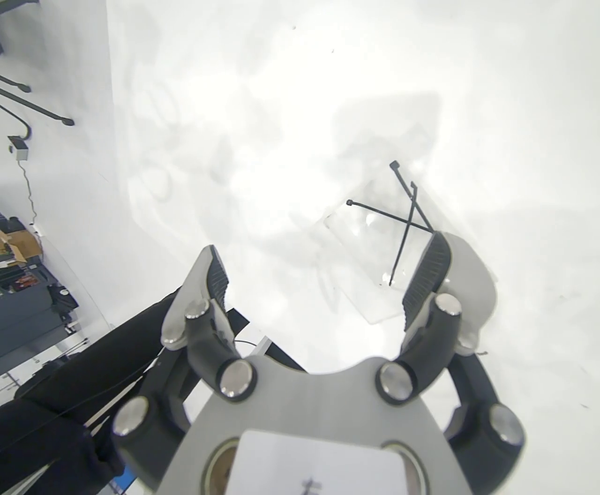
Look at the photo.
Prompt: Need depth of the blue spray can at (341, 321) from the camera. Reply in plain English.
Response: This image doesn't seem to have a blue spray can in it.

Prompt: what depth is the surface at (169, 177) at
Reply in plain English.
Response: The surface at (169, 177) sits 10.2 inches from the camera.

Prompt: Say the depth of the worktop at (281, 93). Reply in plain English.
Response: In this image, the depth of the worktop at (281, 93) is roughly 6.5 inches.

